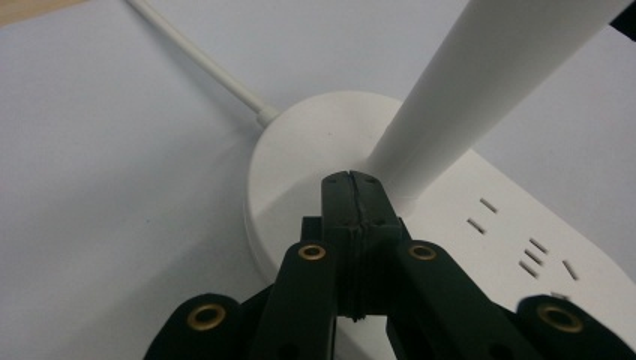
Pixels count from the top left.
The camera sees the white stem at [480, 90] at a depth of 6.8 cm.
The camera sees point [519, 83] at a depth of 6.5 cm.
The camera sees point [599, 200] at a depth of 18.9 cm.
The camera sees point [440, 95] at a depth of 7.5 cm.
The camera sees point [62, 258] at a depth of 11.8 cm.
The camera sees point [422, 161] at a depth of 9.3 cm.
